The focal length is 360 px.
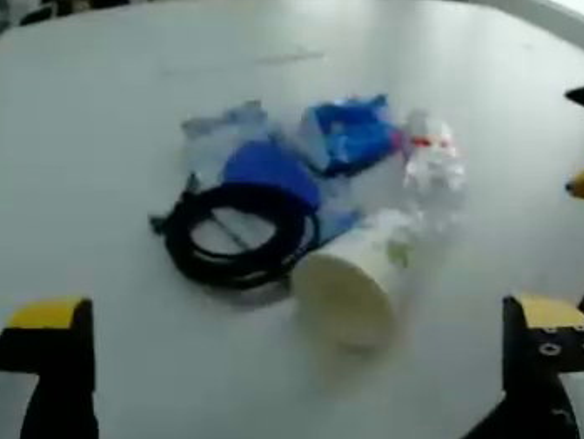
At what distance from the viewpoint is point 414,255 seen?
22.8 centimetres

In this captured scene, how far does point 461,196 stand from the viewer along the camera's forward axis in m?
0.34

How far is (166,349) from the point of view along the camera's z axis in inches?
8.44

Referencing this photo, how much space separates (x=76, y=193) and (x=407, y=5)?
132.4cm

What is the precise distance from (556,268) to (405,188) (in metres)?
0.18

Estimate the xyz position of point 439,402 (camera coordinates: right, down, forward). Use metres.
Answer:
(0.094, 0.125, 0.197)

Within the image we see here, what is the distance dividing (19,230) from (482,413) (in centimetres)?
39.7

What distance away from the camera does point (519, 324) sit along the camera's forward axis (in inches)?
3.48

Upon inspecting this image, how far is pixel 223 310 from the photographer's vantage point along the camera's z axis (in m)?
0.24

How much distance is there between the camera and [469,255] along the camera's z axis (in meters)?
0.29

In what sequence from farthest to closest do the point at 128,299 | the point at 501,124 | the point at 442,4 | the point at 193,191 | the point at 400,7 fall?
the point at 442,4 > the point at 400,7 > the point at 501,124 > the point at 193,191 > the point at 128,299

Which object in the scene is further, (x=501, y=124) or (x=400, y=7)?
(x=400, y=7)

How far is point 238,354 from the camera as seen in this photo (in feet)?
0.72

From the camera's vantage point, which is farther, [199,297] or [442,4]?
[442,4]

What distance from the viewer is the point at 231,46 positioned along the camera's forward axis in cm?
60.7

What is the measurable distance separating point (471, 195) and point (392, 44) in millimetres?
516

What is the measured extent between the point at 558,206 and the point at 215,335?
15.49 inches

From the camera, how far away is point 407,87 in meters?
0.53

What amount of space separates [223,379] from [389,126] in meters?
0.32

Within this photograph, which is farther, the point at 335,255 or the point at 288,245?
the point at 288,245

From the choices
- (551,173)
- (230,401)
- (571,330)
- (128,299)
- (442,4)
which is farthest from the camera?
(442,4)

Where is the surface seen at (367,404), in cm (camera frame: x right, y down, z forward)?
(4.6, 11.8, 19.9)

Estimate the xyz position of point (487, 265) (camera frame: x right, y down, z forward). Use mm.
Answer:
(172, 48, 281)
